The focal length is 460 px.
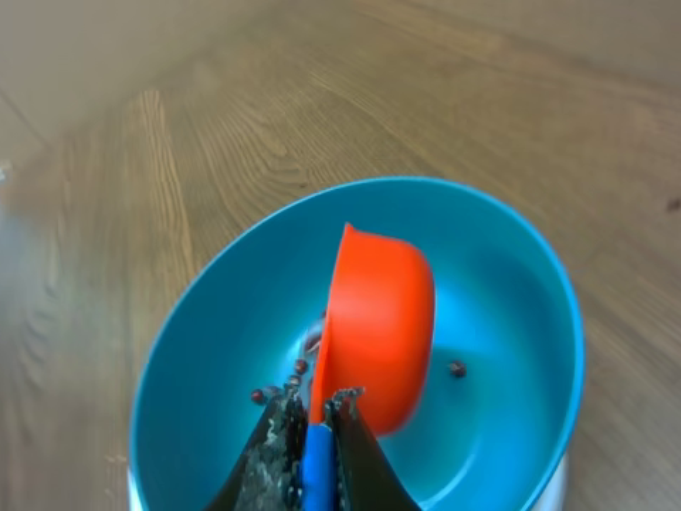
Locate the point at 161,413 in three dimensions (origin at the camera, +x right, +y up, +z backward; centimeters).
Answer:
(-7.3, -6.5, -18.6)

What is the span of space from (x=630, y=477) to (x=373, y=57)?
0.498 metres

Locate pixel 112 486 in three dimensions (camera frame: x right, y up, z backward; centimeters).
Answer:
(-14.3, -14.4, -28.3)

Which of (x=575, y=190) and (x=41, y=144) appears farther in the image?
(x=41, y=144)

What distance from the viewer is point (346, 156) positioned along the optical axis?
1.421ft

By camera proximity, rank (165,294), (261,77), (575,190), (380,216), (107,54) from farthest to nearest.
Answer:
(107,54)
(261,77)
(165,294)
(575,190)
(380,216)

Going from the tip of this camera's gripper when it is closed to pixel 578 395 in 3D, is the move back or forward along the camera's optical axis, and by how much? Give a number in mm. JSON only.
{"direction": "forward", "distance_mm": 24}

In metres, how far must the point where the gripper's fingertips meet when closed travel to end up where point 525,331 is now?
0.117

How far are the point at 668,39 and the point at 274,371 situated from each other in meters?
0.400

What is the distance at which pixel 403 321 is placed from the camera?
0.119m

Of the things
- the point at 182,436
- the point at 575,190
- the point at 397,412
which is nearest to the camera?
the point at 397,412

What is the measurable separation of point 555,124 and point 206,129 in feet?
1.389

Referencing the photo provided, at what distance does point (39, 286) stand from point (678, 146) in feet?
1.920

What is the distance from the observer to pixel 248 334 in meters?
0.236

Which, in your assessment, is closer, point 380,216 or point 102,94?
point 380,216

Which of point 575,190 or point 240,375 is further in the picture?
point 575,190

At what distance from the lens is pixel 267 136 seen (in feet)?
1.706

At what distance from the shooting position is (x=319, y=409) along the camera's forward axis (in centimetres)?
8.7

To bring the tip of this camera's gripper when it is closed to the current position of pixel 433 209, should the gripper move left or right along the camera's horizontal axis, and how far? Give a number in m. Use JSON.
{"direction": "right", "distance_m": 0.044}

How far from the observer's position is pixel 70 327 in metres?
0.415

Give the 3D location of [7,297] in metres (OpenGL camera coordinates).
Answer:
(-0.371, -0.047, -0.499)

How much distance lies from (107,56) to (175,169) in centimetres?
37.9

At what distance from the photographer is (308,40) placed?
0.684 m

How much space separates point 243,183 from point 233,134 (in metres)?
0.122

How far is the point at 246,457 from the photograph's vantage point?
6.7 centimetres

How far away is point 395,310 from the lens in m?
0.119

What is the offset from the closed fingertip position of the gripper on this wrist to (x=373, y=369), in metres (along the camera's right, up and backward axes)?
(0.011, 0.005, -0.022)
